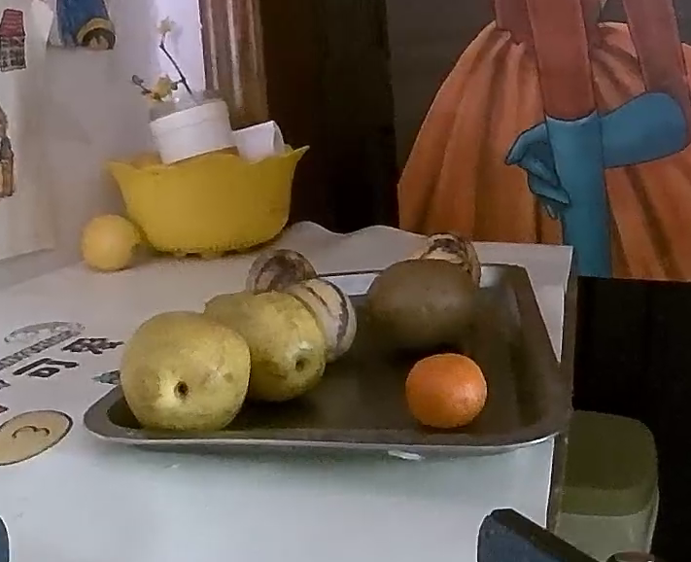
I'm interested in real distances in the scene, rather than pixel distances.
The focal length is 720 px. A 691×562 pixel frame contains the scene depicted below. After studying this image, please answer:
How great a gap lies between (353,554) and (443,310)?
0.183m

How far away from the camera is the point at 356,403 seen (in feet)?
1.099

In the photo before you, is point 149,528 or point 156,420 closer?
point 149,528

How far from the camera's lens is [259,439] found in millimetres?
270

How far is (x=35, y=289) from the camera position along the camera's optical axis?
0.624 metres

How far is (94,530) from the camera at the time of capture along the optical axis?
22.8 cm

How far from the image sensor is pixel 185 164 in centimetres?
71.8

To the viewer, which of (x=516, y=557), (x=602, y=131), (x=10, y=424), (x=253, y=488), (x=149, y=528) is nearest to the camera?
(x=516, y=557)

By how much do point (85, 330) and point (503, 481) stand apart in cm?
33.3

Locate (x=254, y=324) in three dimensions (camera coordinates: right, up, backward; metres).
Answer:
(-0.041, -0.019, -0.325)

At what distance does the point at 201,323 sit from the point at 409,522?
0.118m

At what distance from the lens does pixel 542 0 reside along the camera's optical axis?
909mm

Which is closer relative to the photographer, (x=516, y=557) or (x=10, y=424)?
(x=516, y=557)

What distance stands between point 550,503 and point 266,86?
27.29 inches

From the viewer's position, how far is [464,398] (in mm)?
286

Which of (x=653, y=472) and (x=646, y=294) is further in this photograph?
(x=646, y=294)

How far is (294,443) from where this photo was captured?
0.880 feet

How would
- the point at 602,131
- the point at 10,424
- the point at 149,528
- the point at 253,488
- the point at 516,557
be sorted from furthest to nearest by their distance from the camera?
the point at 602,131 > the point at 10,424 > the point at 253,488 > the point at 149,528 > the point at 516,557

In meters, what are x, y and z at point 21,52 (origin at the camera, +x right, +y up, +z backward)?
(-0.307, 0.229, -0.635)

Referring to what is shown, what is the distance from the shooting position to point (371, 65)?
1007mm

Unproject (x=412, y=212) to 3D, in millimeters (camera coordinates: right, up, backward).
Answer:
(97, 98, -1041)

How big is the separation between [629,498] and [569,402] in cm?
54.8

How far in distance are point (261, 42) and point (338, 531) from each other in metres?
0.713
